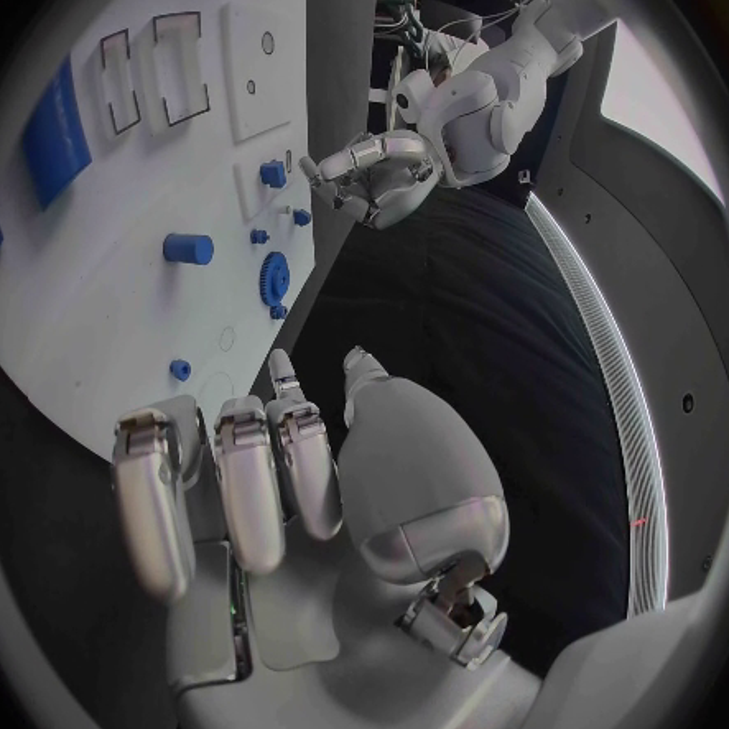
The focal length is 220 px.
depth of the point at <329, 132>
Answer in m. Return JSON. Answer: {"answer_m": 0.336}
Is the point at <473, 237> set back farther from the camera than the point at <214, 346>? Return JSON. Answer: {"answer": true}
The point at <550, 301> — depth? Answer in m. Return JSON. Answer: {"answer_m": 1.260}
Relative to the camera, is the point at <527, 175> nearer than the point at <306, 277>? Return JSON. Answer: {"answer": false}
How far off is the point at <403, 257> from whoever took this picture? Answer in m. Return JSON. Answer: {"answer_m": 1.136}
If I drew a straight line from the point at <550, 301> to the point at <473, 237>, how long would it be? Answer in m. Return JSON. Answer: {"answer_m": 0.688}
